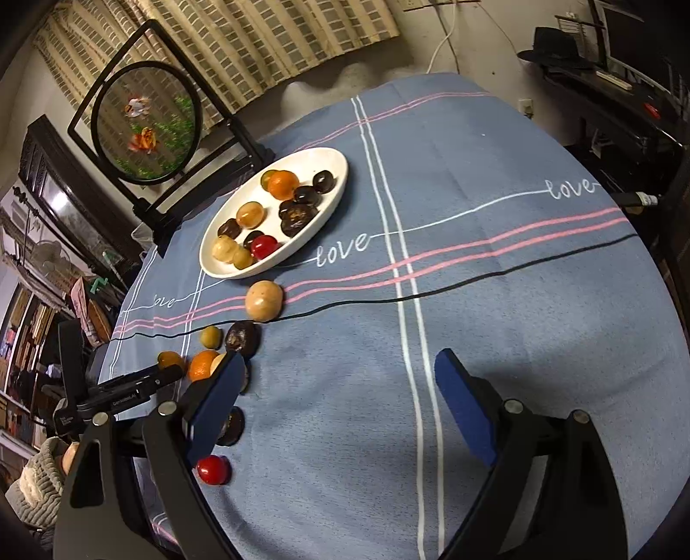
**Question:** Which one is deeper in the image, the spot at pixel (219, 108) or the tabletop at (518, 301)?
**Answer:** The spot at pixel (219, 108).

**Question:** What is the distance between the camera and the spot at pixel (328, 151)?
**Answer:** 36.3 cm.

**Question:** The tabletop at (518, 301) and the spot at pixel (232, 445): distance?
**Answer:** 27.3 cm.

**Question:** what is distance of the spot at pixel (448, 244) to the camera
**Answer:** 21.3 cm.

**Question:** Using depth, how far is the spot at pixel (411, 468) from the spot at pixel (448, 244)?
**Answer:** 17.6 cm.

